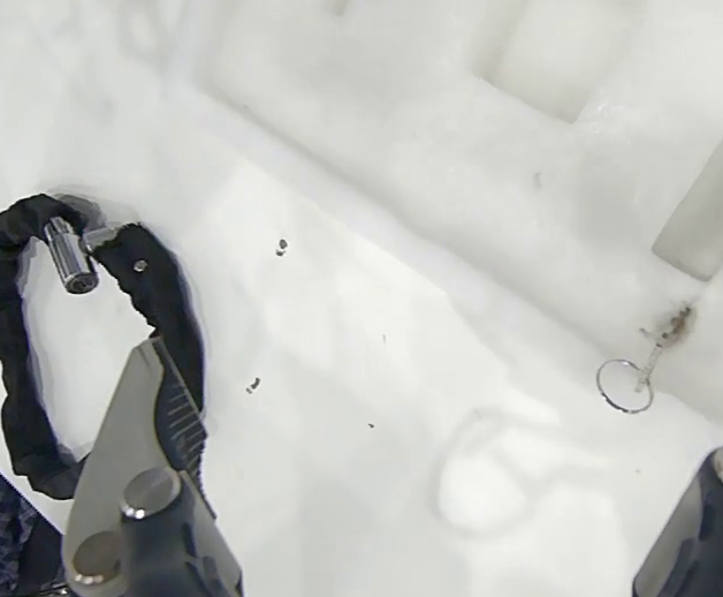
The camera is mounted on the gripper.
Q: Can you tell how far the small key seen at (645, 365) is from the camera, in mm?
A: 192 mm
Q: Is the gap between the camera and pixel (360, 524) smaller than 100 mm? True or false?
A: False
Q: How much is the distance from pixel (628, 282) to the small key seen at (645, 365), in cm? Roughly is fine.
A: 3 cm
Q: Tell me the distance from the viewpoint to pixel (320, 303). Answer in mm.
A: 303 mm
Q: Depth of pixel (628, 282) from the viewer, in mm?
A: 193 mm
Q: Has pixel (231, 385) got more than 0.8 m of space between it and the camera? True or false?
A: False
